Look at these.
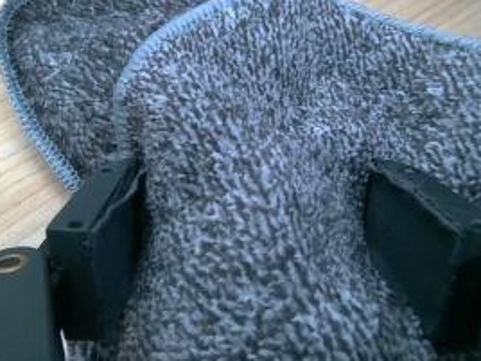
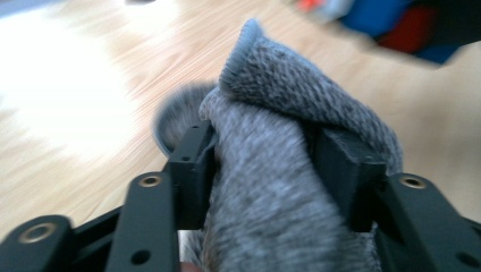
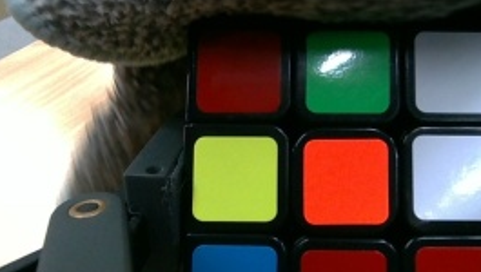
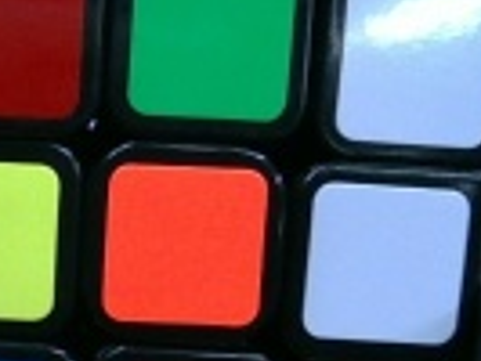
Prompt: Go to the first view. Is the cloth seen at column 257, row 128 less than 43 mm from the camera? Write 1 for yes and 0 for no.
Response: 0

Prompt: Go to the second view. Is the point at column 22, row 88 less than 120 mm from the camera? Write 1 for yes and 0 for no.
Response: 0

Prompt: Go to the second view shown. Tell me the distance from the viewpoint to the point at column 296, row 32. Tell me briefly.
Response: I'd estimate 324 mm.

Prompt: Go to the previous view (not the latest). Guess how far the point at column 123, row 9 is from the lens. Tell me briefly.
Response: Estimated at 90 mm.

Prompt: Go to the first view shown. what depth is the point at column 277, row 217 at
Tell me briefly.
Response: 81 mm or so.

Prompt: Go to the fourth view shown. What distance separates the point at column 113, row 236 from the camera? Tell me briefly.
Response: Depth: 81 mm.

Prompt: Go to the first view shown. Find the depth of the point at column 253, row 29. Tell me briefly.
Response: It's 98 mm away.

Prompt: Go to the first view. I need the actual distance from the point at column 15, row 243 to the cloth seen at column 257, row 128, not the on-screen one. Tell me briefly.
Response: Around 76 mm.

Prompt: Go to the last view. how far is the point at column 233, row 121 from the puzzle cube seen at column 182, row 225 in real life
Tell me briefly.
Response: It comes to 12 mm.

